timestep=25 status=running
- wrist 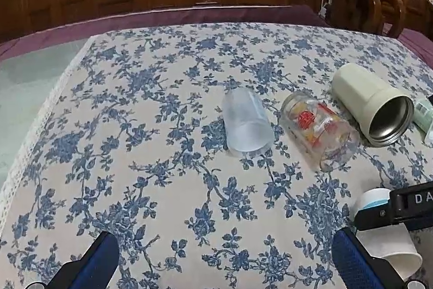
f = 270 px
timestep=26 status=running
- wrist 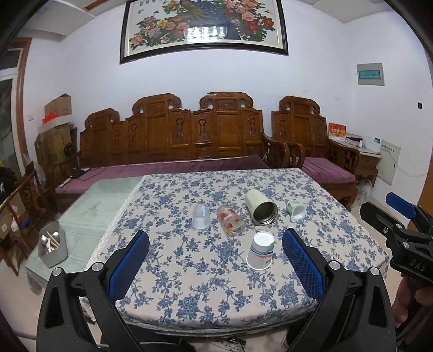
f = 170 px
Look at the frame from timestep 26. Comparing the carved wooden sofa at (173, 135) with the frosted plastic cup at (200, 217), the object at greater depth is the carved wooden sofa.
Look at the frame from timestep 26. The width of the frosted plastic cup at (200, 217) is 5.6 centimetres.
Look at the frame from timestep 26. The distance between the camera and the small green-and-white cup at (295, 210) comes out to 53.9 centimetres.
